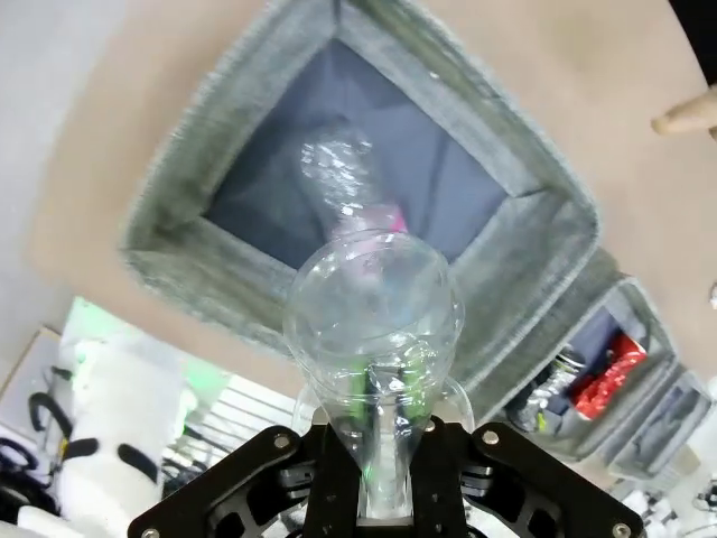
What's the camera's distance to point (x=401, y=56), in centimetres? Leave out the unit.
25.6
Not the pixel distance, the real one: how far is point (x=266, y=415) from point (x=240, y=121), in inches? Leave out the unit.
18.1
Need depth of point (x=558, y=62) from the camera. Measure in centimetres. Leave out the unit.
29.5
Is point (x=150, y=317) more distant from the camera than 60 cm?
No.
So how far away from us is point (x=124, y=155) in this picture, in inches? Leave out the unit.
10.0
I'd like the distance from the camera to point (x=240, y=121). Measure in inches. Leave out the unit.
10.2
